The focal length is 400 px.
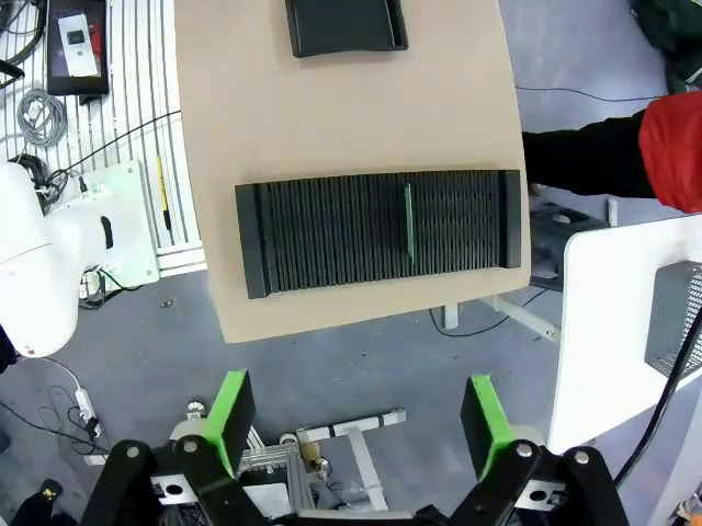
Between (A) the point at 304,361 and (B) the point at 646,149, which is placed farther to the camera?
(A) the point at 304,361

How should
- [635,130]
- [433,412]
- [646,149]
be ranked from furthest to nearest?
[433,412]
[635,130]
[646,149]

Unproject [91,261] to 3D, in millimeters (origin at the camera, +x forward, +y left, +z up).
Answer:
(513, 398, 18)

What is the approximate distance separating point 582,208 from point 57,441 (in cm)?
302.0

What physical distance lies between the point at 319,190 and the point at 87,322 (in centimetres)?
144.3

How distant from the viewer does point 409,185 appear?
60.4 cm

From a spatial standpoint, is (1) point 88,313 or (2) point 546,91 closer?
(1) point 88,313

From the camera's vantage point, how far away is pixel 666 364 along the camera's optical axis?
2.738ft

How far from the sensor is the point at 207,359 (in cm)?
158.6

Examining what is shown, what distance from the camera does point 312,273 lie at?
0.64 meters

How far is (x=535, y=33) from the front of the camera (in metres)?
1.48

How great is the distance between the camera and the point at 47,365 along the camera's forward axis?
1450mm

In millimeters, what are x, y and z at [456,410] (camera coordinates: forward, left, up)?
(1867, -539, -697)

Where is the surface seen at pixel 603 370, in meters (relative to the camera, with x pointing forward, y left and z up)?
(0.861, -0.665, -0.257)

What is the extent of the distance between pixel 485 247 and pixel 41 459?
2.44m

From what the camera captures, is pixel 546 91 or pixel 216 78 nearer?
pixel 216 78

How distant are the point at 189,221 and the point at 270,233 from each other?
0.23 metres

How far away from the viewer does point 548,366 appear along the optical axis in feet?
6.33

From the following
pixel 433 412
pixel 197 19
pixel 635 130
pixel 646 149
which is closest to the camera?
pixel 197 19

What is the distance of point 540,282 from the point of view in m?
1.54

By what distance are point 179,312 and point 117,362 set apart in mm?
404

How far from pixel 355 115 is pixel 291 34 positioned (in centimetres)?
17.4

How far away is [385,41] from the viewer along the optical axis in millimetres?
591
